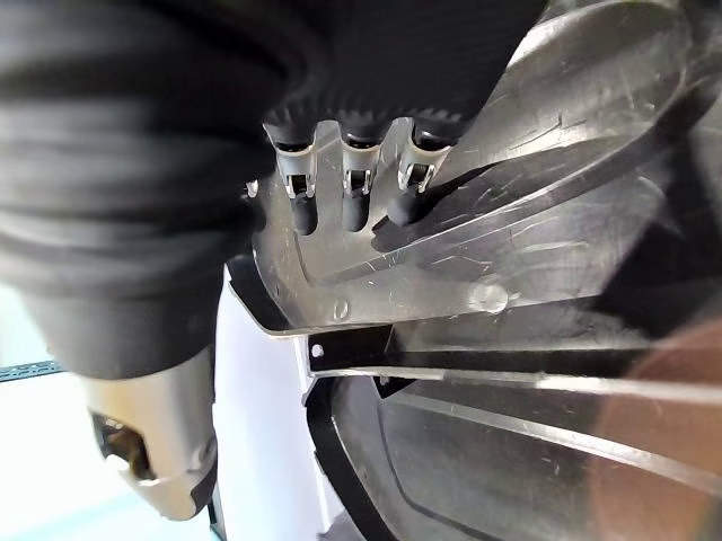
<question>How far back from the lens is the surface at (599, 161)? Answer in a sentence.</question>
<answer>Measured from the camera, the surface at (599, 161) is 121 millimeters away.</answer>
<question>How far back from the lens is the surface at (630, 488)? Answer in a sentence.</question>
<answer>Measured from the camera, the surface at (630, 488) is 133 millimeters away.</answer>
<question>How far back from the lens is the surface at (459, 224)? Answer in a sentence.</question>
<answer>Measured from the camera, the surface at (459, 224) is 161 millimeters away.</answer>
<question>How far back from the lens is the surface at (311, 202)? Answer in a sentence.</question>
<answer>Measured from the camera, the surface at (311, 202) is 165 millimeters away.</answer>
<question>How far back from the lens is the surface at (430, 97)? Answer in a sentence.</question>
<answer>Measured from the camera, the surface at (430, 97) is 78 millimeters away.</answer>
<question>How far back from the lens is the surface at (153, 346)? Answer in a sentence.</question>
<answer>Measured from the camera, the surface at (153, 346) is 61 millimeters away.</answer>
